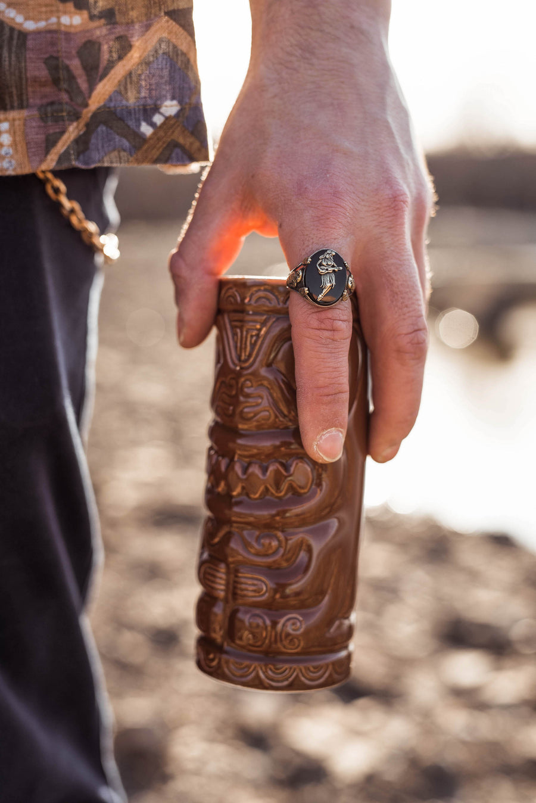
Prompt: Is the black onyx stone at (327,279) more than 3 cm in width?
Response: no

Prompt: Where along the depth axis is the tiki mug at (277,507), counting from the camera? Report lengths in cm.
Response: 47.5 cm

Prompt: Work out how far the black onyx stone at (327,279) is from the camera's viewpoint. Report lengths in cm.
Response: 42.9 cm

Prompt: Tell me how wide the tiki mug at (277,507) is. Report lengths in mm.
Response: 60 mm

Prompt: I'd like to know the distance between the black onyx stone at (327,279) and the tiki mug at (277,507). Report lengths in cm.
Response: 9.9 cm

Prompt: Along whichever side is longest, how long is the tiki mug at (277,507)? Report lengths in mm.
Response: 163 mm

